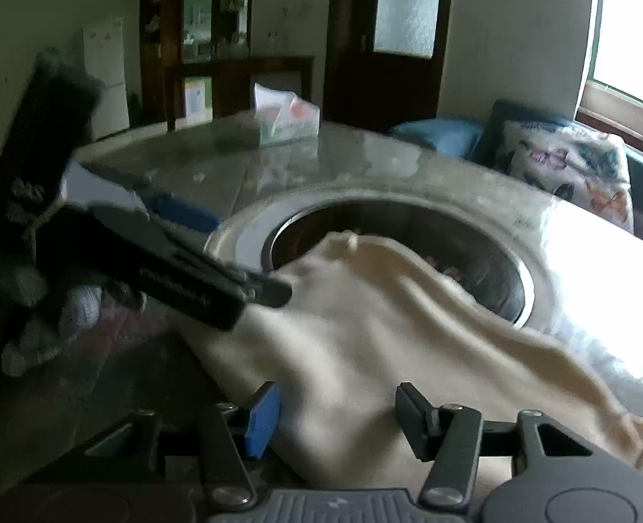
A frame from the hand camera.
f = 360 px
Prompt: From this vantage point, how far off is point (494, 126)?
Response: Depth: 1.585 metres.

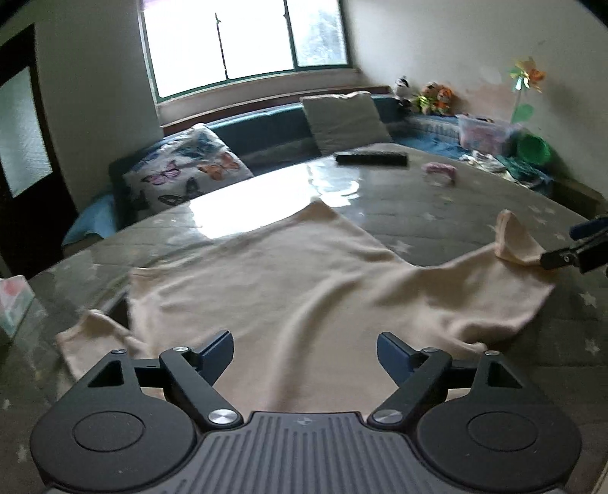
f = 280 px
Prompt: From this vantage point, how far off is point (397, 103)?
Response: Depth: 2.022 metres.

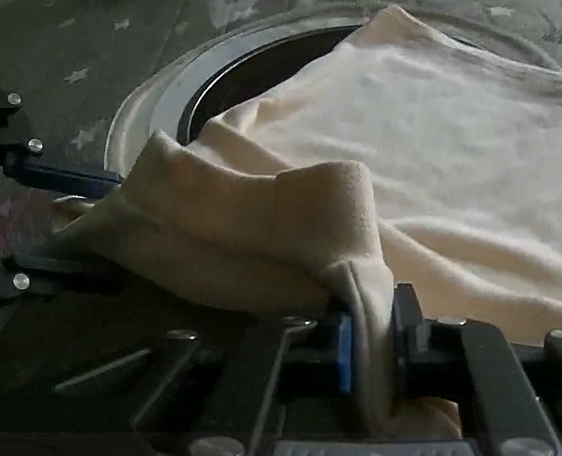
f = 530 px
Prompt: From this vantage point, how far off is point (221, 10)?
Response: Depth: 0.486 metres.

